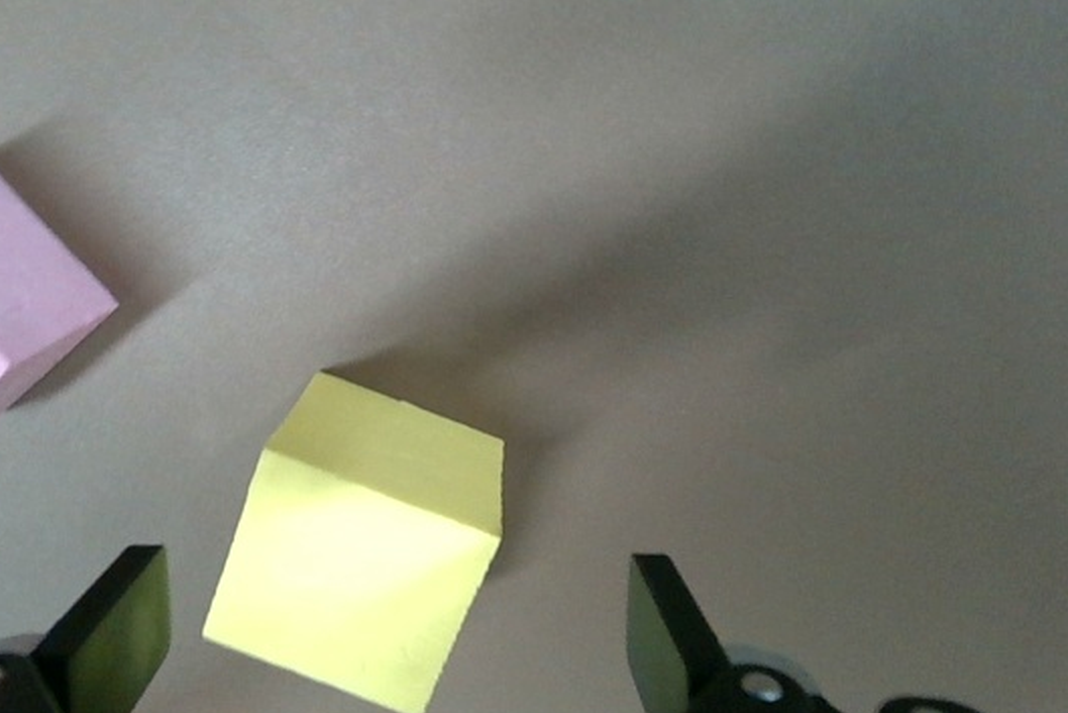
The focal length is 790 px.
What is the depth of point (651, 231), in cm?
23.2
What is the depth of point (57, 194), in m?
0.241
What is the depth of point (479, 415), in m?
0.250
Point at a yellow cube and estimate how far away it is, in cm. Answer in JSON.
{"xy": [362, 540], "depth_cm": 19.9}
